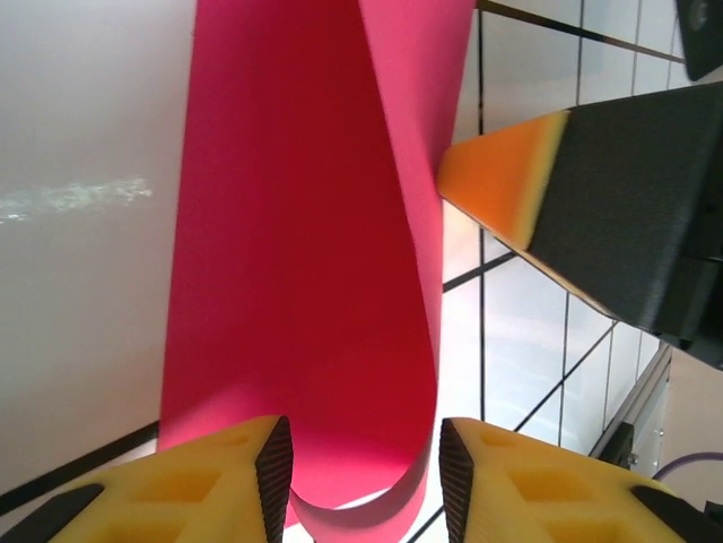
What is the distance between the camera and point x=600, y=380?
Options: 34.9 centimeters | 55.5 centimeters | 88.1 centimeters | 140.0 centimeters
34.9 centimeters

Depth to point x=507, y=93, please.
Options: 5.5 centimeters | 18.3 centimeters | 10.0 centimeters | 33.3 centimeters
18.3 centimeters

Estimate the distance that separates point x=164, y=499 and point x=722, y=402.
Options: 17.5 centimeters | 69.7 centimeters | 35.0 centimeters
69.7 centimeters

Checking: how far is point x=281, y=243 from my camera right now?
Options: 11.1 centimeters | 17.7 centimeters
11.1 centimeters

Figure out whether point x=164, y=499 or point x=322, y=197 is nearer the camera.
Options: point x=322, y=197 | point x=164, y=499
point x=164, y=499

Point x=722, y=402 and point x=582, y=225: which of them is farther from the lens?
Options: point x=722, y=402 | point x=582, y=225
point x=722, y=402

